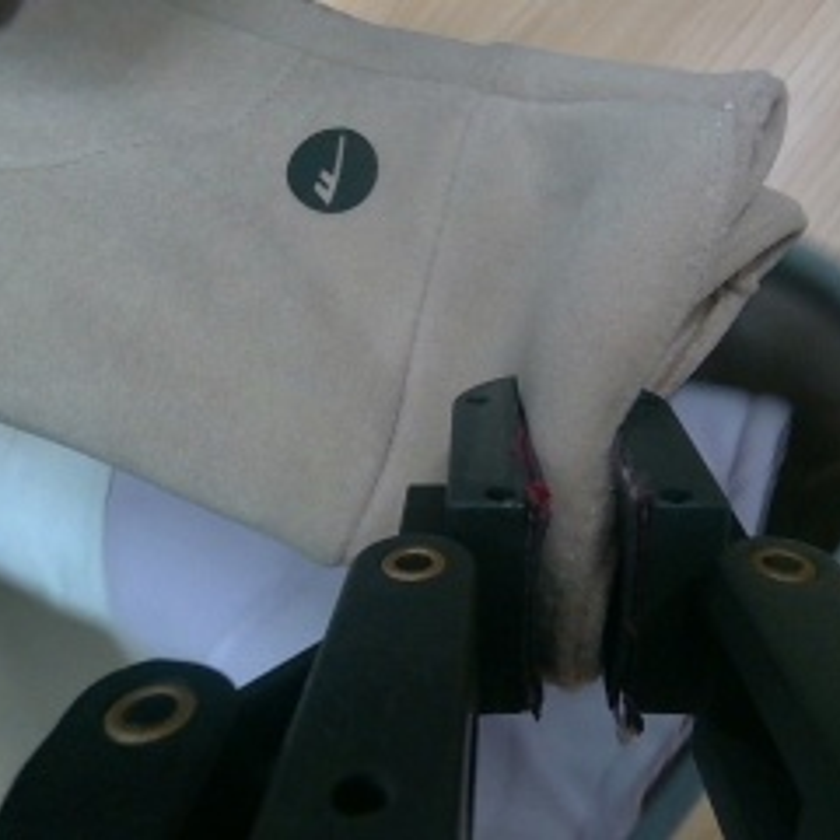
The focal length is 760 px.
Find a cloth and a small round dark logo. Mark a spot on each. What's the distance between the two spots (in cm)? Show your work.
Cloth: at (197, 225), depth ≈ 12.2 cm
Small round dark logo: at (337, 166), depth ≈ 12.7 cm
Offset in the image plane ≈ 2.4 cm
Depth offset = 12.7 − 12.2 = 0.5 cm
Straight-line distance = √(offset in the image plane² + depth offset²) = √(2.4² + 0.5²) = 2.5 cm
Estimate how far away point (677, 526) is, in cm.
7.3
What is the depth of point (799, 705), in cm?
5.5
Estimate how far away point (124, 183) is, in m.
0.123
